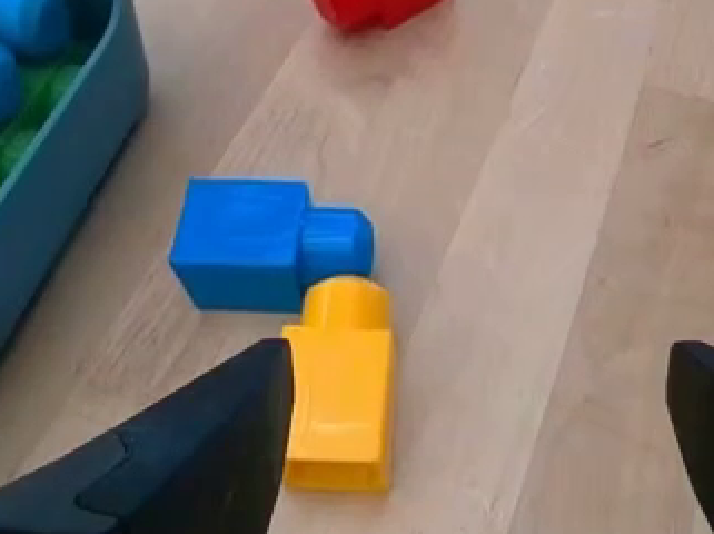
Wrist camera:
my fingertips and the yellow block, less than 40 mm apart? no
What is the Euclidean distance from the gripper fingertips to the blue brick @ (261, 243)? 123 mm
